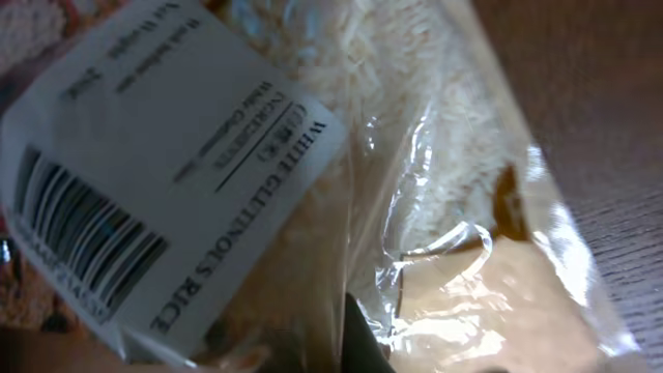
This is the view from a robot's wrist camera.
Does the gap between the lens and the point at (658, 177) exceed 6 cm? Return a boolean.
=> true
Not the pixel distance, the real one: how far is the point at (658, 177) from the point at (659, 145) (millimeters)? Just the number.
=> 10
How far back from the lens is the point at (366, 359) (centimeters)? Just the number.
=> 6.0
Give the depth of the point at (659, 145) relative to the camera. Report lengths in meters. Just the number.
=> 0.102
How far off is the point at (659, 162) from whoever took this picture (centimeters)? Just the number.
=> 10.3
